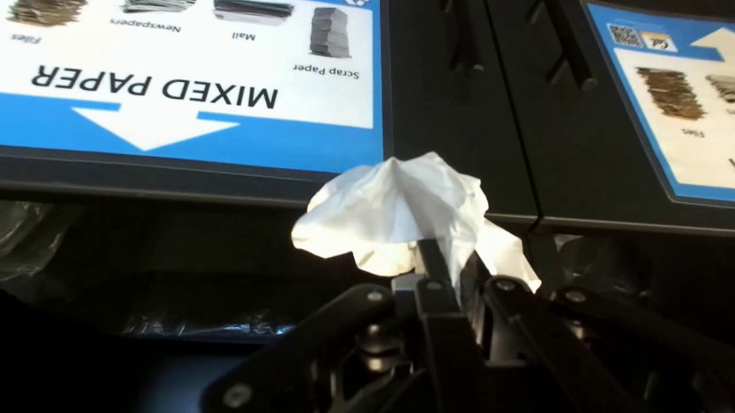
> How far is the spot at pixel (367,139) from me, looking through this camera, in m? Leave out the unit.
0.273
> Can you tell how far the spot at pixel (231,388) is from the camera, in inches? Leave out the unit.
3.3
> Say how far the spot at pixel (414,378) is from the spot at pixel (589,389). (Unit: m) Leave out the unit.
0.034
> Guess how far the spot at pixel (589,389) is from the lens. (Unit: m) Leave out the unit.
0.078
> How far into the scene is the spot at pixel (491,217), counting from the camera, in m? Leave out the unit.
0.259
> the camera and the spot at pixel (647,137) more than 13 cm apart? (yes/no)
Yes
